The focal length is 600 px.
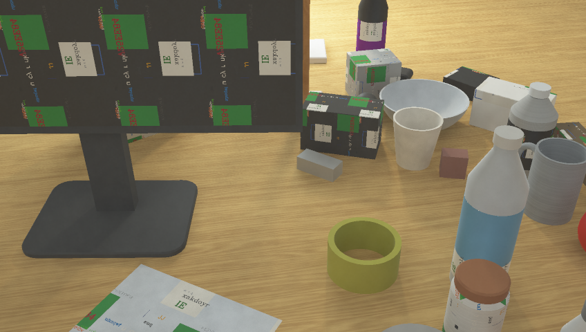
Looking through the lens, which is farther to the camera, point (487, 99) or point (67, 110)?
point (487, 99)

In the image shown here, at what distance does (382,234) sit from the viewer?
0.783 metres

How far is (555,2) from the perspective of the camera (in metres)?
1.656

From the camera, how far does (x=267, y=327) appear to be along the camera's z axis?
698mm

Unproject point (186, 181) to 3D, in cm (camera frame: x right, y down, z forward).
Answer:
(-16.4, 2.4, 92.9)

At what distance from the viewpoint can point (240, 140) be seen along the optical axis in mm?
1051

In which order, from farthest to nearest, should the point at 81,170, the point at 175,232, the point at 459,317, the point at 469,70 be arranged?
the point at 469,70, the point at 81,170, the point at 175,232, the point at 459,317

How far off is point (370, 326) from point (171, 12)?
0.428m

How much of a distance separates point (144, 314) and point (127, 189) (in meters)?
0.202

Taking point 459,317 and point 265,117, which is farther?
point 265,117

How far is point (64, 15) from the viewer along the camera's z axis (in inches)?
27.51

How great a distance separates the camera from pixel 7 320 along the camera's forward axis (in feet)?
2.327

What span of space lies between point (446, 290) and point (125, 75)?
47.5 centimetres

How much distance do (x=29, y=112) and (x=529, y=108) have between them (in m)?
0.701

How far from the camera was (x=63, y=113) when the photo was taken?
2.522 ft

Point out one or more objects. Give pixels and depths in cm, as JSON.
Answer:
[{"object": "box", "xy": [371, 71], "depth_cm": 112.2}, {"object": "jar", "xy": [477, 297], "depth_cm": 60.9}, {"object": "bowl", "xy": [426, 97], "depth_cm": 113.6}, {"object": "cup", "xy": [414, 141], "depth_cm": 93.0}]

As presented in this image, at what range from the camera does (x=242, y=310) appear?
721 millimetres

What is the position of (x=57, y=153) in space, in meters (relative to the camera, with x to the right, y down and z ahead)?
(-0.397, -0.022, 1.018)
